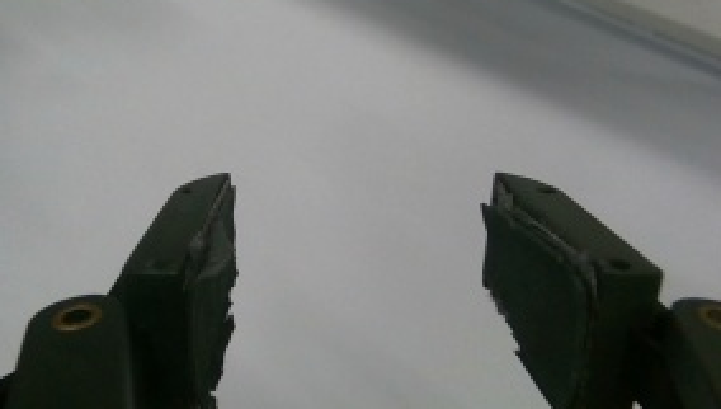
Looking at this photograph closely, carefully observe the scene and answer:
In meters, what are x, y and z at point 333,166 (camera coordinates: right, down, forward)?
(-0.012, -0.017, 0.248)

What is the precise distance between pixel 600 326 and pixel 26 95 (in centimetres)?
32.1

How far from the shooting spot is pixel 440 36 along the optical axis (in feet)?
0.867

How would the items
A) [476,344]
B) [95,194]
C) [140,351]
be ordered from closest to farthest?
[140,351]
[476,344]
[95,194]

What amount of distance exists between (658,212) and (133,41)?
0.884 feet

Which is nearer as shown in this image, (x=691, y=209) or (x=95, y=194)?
(x=691, y=209)

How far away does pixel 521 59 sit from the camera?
25.3 centimetres

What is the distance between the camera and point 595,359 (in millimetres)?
76

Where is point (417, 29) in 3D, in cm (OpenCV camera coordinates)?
(2.7, -8.5, 26.8)

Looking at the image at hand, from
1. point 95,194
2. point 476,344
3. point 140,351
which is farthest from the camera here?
point 95,194

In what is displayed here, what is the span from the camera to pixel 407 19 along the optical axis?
271 mm

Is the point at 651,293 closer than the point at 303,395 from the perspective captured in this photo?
Yes

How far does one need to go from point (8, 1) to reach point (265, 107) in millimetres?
204

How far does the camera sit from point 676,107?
0.763ft

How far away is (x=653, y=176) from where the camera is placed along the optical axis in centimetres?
22.4

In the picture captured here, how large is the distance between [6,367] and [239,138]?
0.147 m

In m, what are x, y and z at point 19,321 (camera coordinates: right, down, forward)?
(-0.158, 0.054, 0.243)

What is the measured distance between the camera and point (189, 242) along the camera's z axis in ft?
0.253

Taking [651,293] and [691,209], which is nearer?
[651,293]

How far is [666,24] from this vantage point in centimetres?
23.8

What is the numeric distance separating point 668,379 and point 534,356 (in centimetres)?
2.2

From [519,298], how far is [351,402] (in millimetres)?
135

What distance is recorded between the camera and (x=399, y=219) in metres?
0.234
